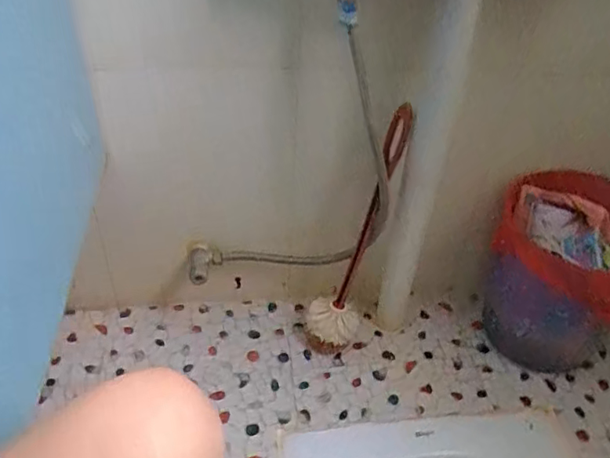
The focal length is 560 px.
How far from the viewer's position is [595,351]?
889 mm

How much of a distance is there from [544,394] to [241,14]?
697 millimetres

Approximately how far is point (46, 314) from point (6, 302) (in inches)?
2.81

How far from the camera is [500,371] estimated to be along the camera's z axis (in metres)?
0.874

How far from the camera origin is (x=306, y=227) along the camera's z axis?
3.523 feet

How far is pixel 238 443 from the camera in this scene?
782mm

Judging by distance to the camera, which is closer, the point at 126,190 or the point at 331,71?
the point at 331,71

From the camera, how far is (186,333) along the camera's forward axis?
3.049ft

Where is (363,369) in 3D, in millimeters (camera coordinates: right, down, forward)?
(92, 221, 882)

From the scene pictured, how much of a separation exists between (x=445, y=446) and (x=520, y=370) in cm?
18.3

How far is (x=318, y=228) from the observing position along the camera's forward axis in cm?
108.4

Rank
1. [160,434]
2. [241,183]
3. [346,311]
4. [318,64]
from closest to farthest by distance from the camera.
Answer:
[160,434] → [318,64] → [346,311] → [241,183]

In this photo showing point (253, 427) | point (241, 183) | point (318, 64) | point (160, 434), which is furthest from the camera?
point (241, 183)

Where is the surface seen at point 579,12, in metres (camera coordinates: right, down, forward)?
(0.332, -0.262, 0.681)

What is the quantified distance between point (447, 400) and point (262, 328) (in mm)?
314

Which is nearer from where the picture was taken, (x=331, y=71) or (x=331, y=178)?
(x=331, y=71)

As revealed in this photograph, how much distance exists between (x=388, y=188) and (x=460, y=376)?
31.8 cm

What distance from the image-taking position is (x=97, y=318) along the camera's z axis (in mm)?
953

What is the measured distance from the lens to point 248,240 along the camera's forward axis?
1.083 m

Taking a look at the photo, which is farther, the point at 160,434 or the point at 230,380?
the point at 230,380

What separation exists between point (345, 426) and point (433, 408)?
0.441 feet

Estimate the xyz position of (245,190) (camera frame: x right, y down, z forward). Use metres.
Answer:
(-0.108, -0.068, 1.010)

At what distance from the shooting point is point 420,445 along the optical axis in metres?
0.788
